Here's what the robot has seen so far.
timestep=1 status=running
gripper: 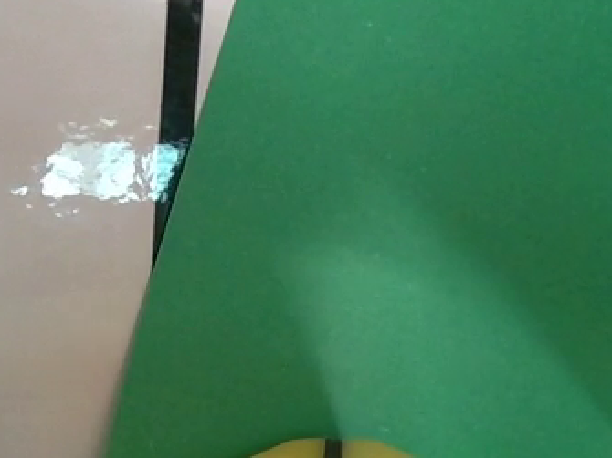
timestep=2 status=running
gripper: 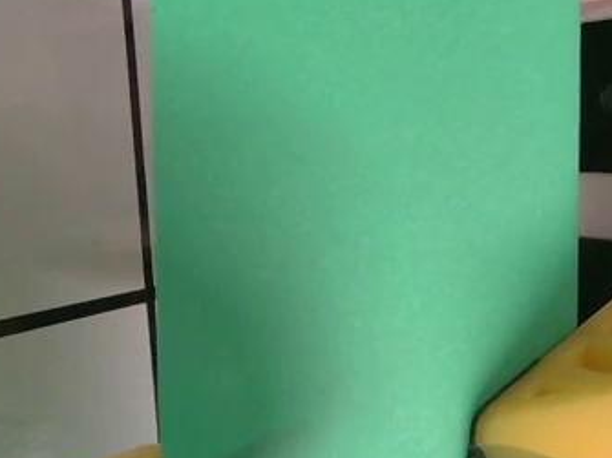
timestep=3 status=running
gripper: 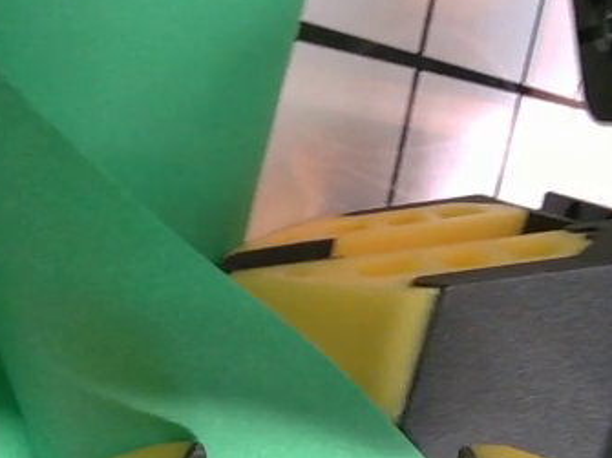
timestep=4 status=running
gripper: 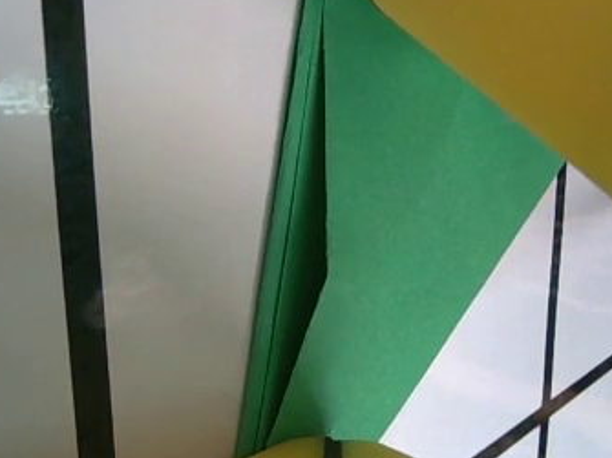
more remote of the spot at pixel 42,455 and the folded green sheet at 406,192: the folded green sheet at 406,192
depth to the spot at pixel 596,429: 0.174 m
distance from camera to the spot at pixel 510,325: 0.133 m
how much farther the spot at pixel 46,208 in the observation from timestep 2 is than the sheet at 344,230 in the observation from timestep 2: 0.074 m
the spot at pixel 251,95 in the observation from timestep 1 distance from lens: 0.080 m
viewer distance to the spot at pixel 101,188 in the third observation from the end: 0.192 m
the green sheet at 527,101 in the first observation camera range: 0.093 m
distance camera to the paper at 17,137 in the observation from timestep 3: 0.079 m
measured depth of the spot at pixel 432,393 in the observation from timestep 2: 0.118 m
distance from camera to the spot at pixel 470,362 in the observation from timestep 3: 0.103 m
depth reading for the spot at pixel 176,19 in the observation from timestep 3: 0.109 m
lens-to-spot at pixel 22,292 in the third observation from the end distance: 0.169 m
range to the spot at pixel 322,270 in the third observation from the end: 0.099 m
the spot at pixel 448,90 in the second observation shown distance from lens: 0.116 m
